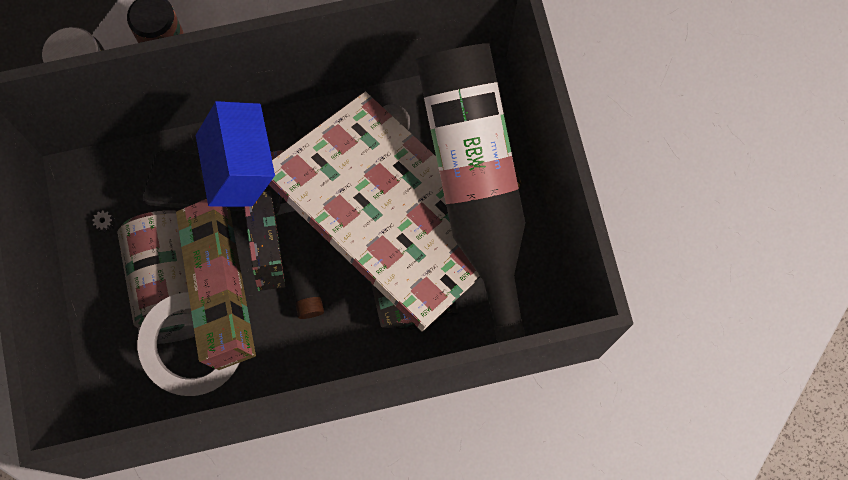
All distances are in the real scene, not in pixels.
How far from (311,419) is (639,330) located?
39.4 centimetres

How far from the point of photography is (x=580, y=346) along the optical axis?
1.20m

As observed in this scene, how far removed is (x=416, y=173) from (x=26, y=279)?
0.42m

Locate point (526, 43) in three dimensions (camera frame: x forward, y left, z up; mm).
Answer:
(1290, -114, 218)

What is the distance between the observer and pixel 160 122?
138.3cm

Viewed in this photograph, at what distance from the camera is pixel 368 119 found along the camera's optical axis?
126.6cm

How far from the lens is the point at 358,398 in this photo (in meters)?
1.19

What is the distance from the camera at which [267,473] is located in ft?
4.29

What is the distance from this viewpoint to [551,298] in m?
1.36

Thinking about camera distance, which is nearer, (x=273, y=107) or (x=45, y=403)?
(x=45, y=403)

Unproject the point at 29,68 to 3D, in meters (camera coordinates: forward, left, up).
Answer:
(1.194, 0.405, 0.176)

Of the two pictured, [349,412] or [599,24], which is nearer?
[349,412]

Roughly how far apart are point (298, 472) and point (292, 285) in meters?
0.21

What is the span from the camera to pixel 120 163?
1.40m

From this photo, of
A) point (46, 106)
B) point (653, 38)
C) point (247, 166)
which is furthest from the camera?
point (653, 38)

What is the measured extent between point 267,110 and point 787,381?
0.69 meters

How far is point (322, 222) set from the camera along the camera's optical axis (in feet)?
3.90

